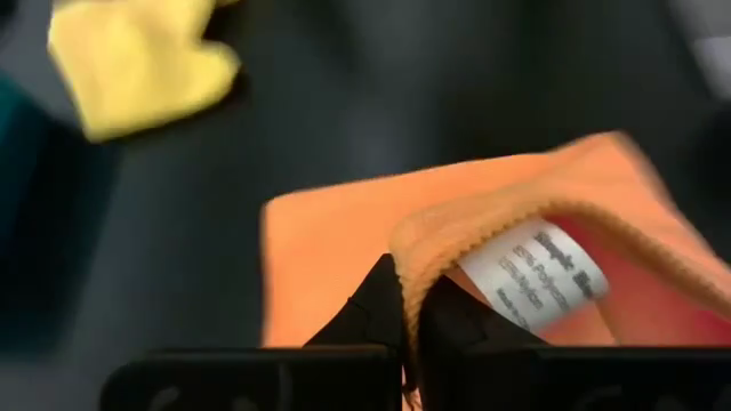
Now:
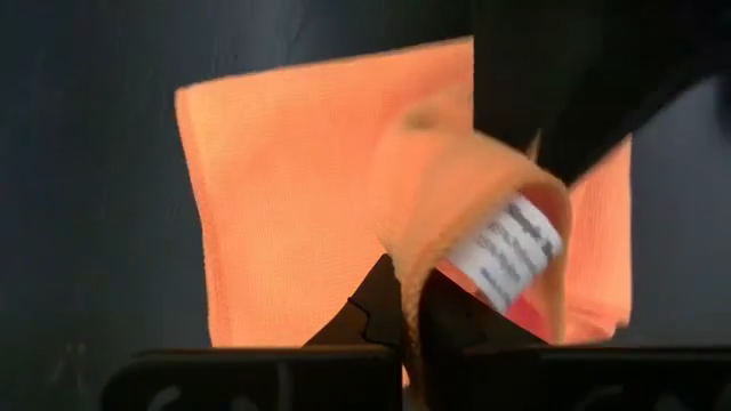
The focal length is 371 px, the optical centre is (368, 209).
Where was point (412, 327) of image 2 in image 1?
on the gripper
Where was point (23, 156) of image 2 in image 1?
[155, 268]
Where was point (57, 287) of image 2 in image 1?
[159, 348]
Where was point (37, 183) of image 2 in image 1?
[159, 283]
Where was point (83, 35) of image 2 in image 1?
[193, 197]
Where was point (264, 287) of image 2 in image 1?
hidden
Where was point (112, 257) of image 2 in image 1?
[189, 329]
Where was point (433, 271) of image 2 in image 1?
on the gripper
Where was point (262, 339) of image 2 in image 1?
hidden
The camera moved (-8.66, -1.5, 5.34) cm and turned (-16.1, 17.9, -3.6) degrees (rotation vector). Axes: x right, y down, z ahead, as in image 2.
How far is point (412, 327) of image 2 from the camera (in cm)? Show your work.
In image 1: it moves with the camera, so can't triangulate
Depth by eye ~ 8.0 cm
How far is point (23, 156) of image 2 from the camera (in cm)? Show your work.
In image 1: (155, 268)
Lens distortion: small
With the camera's turn undone = (155, 268) rotated by (16.1, -17.9, 3.6) degrees = (-42, 142)
Shift in x = -42 - 23 = -65 px
Pixels from centre = -42 - 368 = -410 px
Depth = (focal length * move right - pixels from centre * move ahead) / shift = (371 * (-8.66) - (-410) * 5.34) / (-65) = (-3212.86 - (-2189.4)) / (-65) = -1023.46 / (-65) = 15.7 cm
